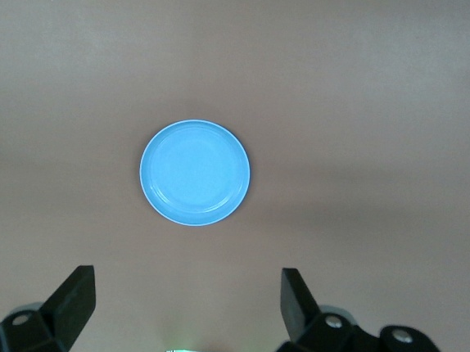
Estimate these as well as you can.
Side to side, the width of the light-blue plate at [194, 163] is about 0.198 m.
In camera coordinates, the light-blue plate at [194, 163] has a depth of 0.586 m.
